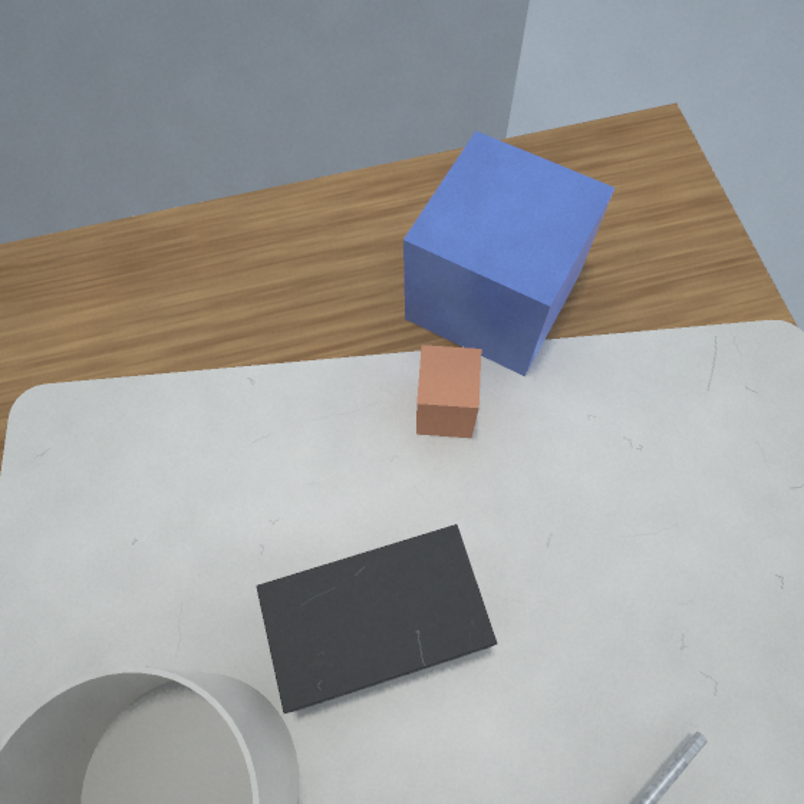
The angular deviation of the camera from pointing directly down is 23 degrees.
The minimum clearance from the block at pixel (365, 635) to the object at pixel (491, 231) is 7 centimeters.
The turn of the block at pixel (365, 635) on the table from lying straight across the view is 17 degrees.
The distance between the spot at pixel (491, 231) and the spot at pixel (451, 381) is 5 centimeters.
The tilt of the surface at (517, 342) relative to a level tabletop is 90 degrees.
